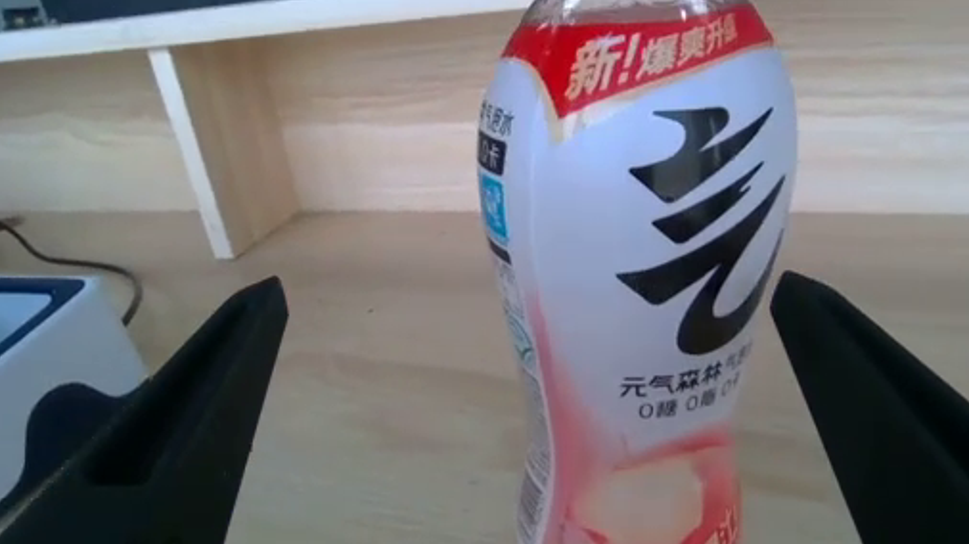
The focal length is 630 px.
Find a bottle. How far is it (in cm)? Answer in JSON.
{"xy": [636, 133], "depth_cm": 10.3}
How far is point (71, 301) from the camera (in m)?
0.282
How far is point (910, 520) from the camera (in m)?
0.084
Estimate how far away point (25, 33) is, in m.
0.415
